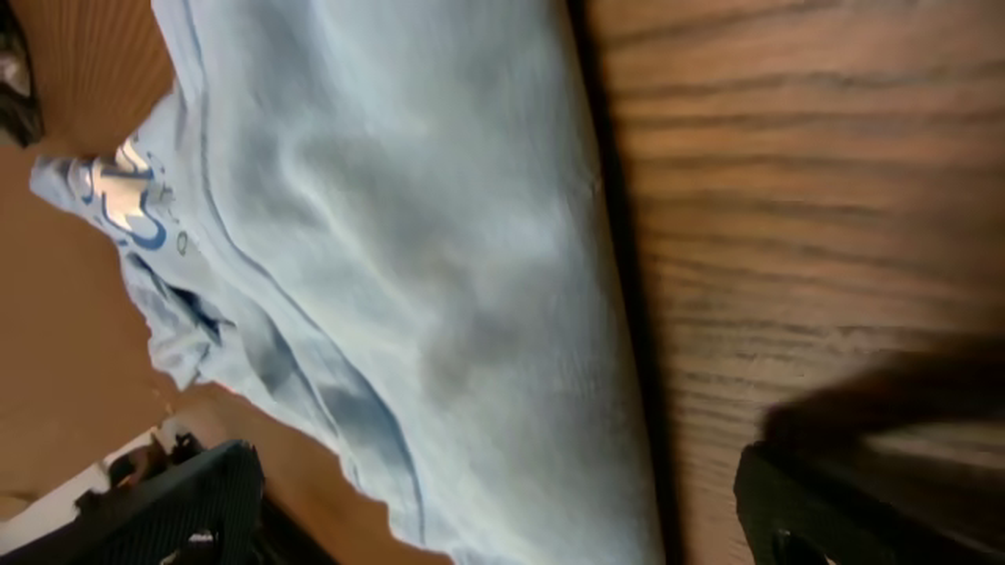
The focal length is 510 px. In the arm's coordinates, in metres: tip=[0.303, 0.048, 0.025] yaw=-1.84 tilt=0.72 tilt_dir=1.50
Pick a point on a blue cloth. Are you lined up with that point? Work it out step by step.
Blue cloth: at (343, 203)
Where the gripper would land if lowered straight down: (570, 397)
Offset right in the image ≈ -0.061 m
Offset up in the image ≈ 0.031 m
Image right, in the arm's axes = (cos(yaw), sin(yaw)) = (cos(-1.84), sin(-1.84)) = (-0.266, -0.964)
Image up, in the arm's axes = (-sin(yaw), cos(yaw)) = (0.964, -0.266)
Move = offset right × image right + offset up × image up = -0.061 × (-0.266, -0.964) + 0.031 × (0.964, -0.266) = (0.046, 0.051) m
Target = tip + move = (0.303, 0.048) + (0.046, 0.051) = (0.349, 0.099) m
Distance to move = √(0.046² + 0.051²) = 0.069 m
Lined up (within 0.02 m)? 0.069 ≥ 0.02, so no
